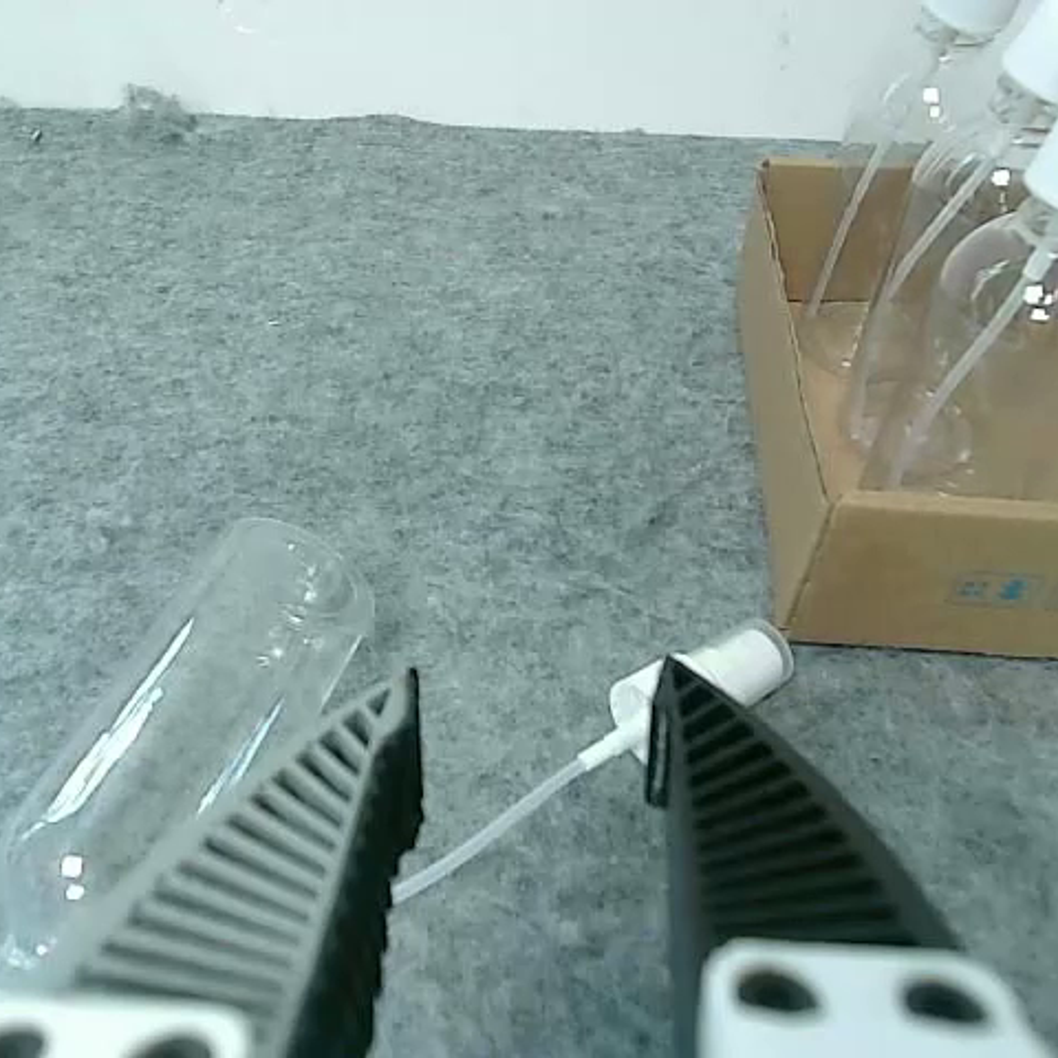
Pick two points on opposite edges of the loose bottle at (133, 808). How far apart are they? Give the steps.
Physical span ≈ 12.9 cm
Edges: (7, 982), (326, 544)
Span in the image = sqrt((326 - 7)^2 + (982 - 544)^2) = 542 px
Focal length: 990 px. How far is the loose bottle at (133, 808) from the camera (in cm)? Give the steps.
Depth = focal length * physical span / span in the image = 990 * 12.9 / 542 = 23.6 cm
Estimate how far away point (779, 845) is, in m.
0.096
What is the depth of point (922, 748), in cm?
24.2
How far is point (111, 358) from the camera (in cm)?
34.7
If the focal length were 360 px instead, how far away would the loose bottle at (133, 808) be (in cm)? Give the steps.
Depth = focal length * physical span / span in the image = 360 * 12.9 / 542 = 8.6 cm
